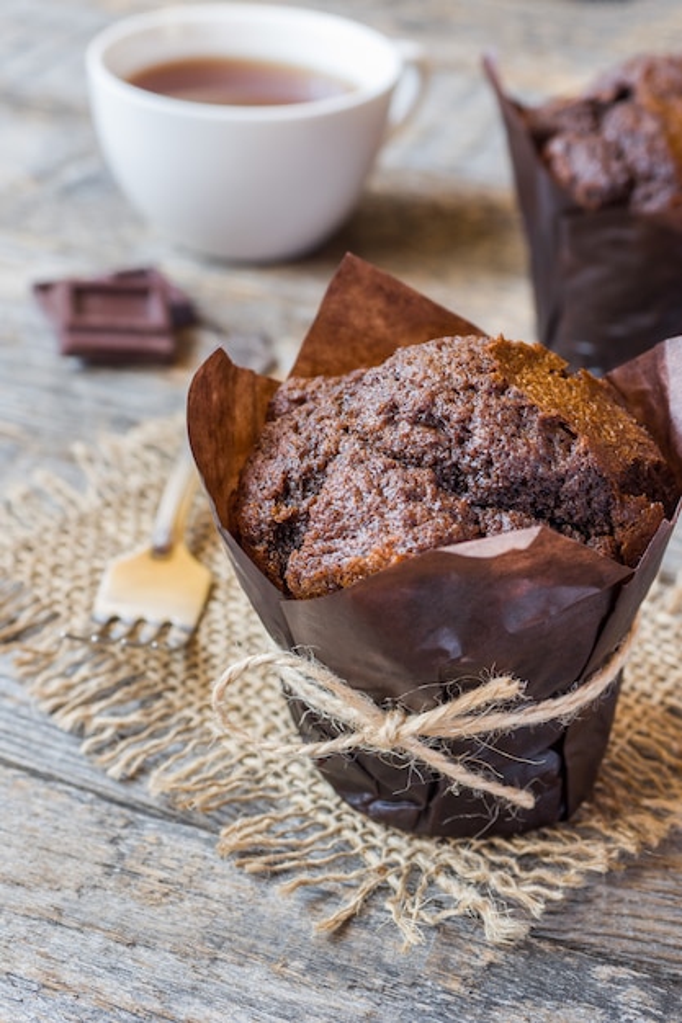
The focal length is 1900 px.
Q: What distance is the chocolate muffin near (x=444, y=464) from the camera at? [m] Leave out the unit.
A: 0.331
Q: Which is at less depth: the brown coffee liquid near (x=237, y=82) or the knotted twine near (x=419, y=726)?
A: knotted twine
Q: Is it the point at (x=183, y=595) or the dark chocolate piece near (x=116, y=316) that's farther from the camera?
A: dark chocolate piece near (x=116, y=316)
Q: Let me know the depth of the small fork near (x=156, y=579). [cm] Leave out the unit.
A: 39.8
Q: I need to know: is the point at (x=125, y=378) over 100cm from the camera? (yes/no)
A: no
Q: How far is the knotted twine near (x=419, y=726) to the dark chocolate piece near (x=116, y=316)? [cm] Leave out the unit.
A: 20.1
